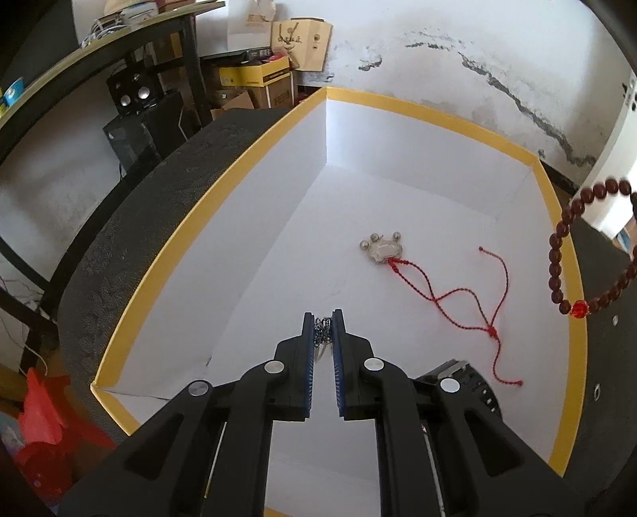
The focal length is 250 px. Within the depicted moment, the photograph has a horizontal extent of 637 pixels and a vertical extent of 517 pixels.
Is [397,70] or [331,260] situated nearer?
[331,260]

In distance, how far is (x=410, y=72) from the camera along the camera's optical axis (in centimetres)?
104.6

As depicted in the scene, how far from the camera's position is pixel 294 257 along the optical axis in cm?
22.5

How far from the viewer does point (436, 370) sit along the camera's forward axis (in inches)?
5.56

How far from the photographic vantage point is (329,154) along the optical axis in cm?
28.4

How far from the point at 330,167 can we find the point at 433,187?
13.0 cm

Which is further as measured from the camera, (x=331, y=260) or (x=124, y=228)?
(x=124, y=228)

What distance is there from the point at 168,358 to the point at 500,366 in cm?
25.8

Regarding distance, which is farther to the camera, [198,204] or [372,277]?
[372,277]

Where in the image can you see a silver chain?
(321, 332)

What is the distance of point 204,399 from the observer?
60 millimetres

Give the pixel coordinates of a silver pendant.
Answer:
[381,249]

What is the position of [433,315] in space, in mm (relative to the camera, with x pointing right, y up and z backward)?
(100, -50, -194)

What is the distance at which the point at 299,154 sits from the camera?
0.715 feet

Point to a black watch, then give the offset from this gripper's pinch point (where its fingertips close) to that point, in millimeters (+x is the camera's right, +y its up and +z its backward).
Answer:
[458,372], offset (87, -36, 9)

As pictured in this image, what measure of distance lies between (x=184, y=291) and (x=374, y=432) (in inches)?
6.47

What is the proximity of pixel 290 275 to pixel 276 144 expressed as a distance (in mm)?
112

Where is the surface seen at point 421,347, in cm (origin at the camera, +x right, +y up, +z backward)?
(8.4, -7.4, -17.9)

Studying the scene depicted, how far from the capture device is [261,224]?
0.646 ft

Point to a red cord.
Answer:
[491, 331]

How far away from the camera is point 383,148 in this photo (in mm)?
248
